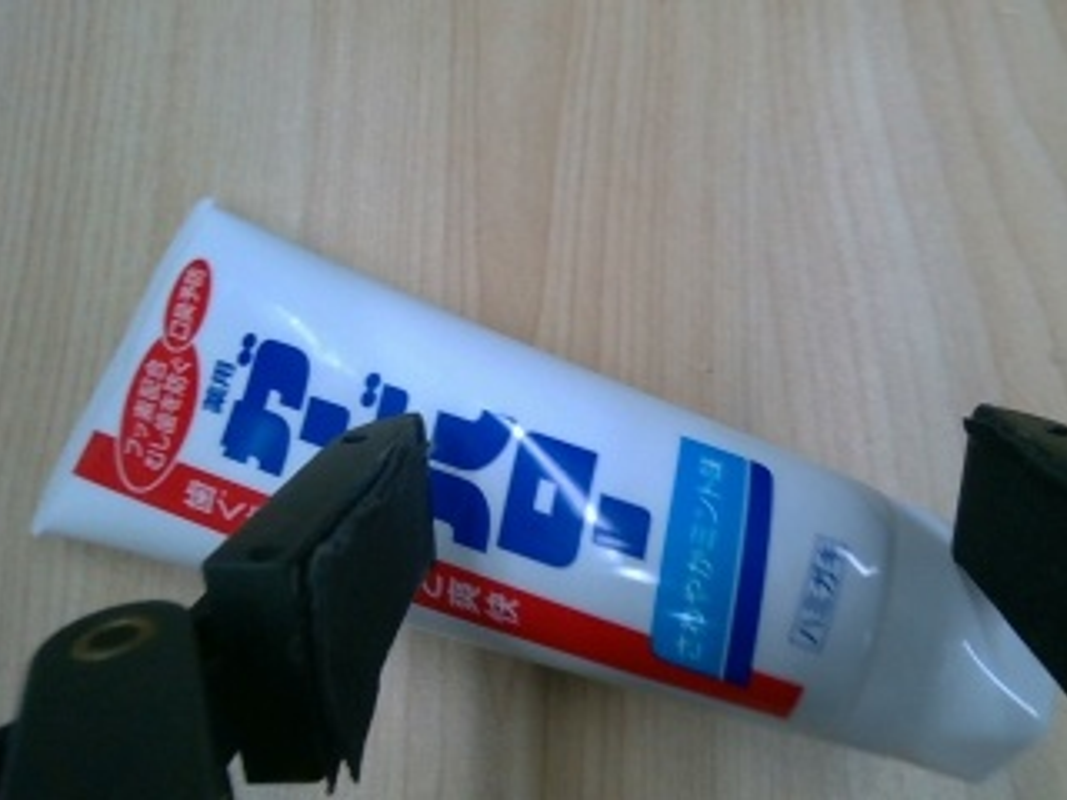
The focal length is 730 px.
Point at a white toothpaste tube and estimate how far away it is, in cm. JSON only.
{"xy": [665, 558], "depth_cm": 11.0}
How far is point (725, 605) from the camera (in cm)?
11.0
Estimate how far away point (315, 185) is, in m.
0.14
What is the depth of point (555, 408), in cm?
11.5
